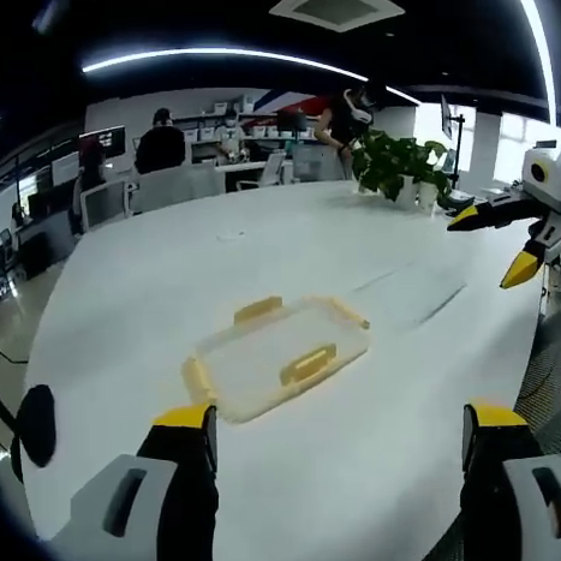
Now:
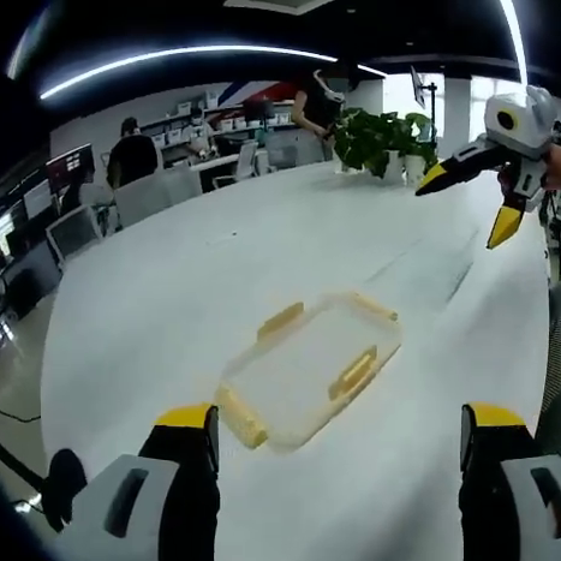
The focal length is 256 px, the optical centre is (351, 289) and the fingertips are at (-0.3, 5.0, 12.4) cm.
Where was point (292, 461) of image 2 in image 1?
[234, 433]
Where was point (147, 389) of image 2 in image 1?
[127, 351]
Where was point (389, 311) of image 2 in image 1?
[362, 319]
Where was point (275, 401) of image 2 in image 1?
[234, 378]
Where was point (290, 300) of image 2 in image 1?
[269, 294]
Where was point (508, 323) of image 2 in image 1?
[484, 346]
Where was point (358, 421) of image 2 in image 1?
[309, 409]
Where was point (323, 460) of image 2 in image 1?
[268, 439]
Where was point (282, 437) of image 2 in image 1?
[231, 410]
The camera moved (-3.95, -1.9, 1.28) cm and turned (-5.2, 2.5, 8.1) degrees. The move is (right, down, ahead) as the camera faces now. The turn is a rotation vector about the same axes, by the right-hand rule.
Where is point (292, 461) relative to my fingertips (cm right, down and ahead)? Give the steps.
Match in image 1: (234, 433)
Lens distortion: too large to triangulate
Depth ≈ 15.8 cm
Right of the camera ≈ -4.5 cm
Down from the camera ≈ 13.1 cm
From the fingertips = (right, down, depth) - fingertips = (-4.5, 13.1, 15.8) - (-0.3, 5.0, 12.4) = (-4.2, 8.1, 3.4) cm
Between the fingers? no
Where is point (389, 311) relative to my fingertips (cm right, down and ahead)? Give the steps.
Match in image 1: (362, 319)
Lens distortion: small
Corrected for the turn = (362, 319) rotated by (5.2, -2.5, -8.1) degrees = (353, 295)
Shift in x = 353 - 389 = -36 px
Pixels from centre = 353 - 351 = 2 px
Depth = (focal length * move right - pixels from centre * move ahead) / shift = (256 * (-3.95) - 2 * 1.28) / (-36) = (-1011.2 - 2.56) / (-36) = -1013.76 / (-36) = 28.2 cm
Right of the camera ≈ 4.3 cm
Down from the camera ≈ 2.5 cm
From the fingertips = (right, down, depth) - fingertips = (4.3, 2.5, 28.2) - (-0.3, 5.0, 12.4) = (4.6, -2.5, 15.8) cm
Between the fingers? no
